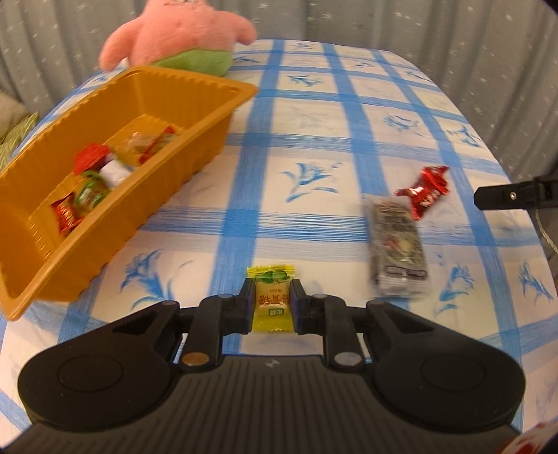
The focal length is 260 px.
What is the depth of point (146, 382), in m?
0.05
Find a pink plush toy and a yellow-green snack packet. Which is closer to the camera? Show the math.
Pink plush toy: at (181, 31), depth ≈ 25.9 cm
Yellow-green snack packet: at (271, 300), depth ≈ 14.5 cm
Compare the depths: 14.5 < 25.9
Closer: yellow-green snack packet
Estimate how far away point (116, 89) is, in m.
0.26
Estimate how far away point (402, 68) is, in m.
0.44
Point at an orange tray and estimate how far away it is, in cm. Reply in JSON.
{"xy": [223, 115], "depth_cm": 19.3}
